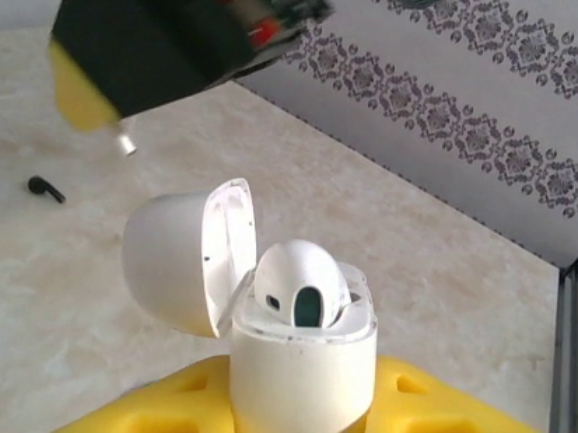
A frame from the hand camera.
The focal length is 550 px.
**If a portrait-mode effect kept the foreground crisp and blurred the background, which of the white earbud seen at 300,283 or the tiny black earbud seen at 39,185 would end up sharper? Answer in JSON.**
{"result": "the white earbud"}

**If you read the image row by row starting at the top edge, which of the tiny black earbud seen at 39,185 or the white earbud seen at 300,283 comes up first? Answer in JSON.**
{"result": "the tiny black earbud"}

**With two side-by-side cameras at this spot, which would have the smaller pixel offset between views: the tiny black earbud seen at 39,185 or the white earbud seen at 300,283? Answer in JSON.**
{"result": "the tiny black earbud"}

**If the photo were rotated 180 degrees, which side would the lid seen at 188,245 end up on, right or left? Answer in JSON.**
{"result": "right"}

